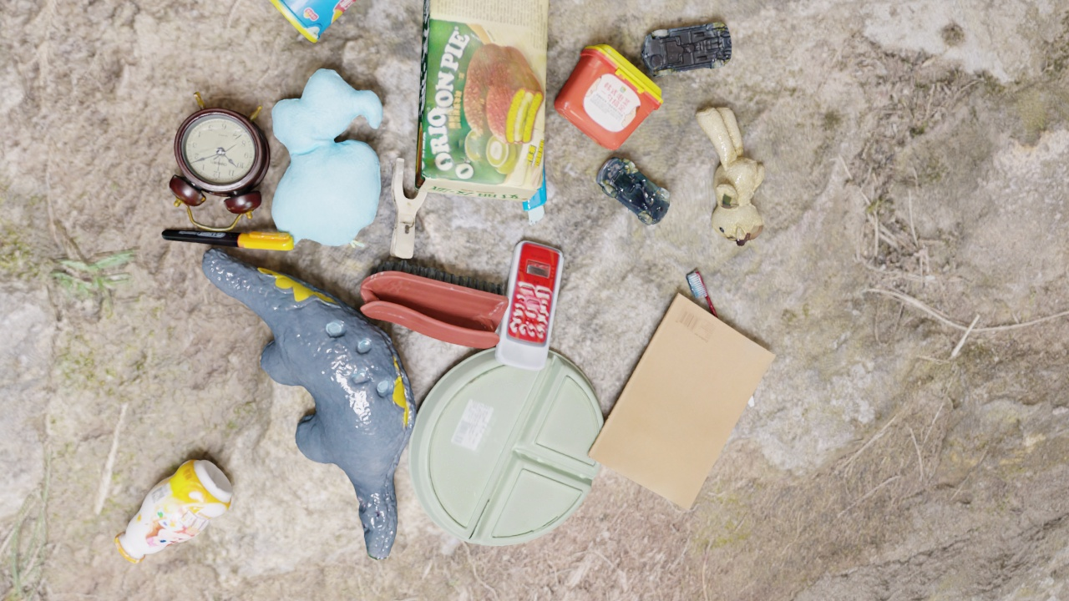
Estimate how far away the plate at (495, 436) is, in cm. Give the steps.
Edges: (493, 349), (493, 545)
Actual span across the view ≈ 21.3 cm
Span in the image = 545 − 349 = 196 px
Focal length ≈ 770 px
Distance from the camera = focal length × actual span ÷ span in the image = 770 × 21.3 ÷ 196 = 83.7 cm
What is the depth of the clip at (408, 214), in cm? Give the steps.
Edges: (403, 158), (401, 259)
Actual span across the view ≈ 10.1 cm
Span in the image = √((403 − 401)² + (259 − 158)²) = 101 px
Distance from the camera = focal length × actual span ÷ span in the image = 770 × 10.1 ÷ 101 = 77.0 cm
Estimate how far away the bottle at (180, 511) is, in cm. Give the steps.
Edges: (121, 555), (223, 471)
Actual span across the view ≈ 12.8 cm
Span in the image = √((223 − 121)² + (555 − 471)²) = 132 px
Distance from the camera = focal length × actual span ÷ span in the image = 770 × 12.8 ÷ 132 = 74.7 cm
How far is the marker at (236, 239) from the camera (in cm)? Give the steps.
Edges: (162, 237), (294, 242)
Actual span across the view ≈ 12.5 cm
Span in the image = √((294 − 162)² + (242 − 237)²) = 132 px
Distance from the camera = focal length × actual span ÷ span in the image = 770 × 12.5 ÷ 132 = 72.9 cm
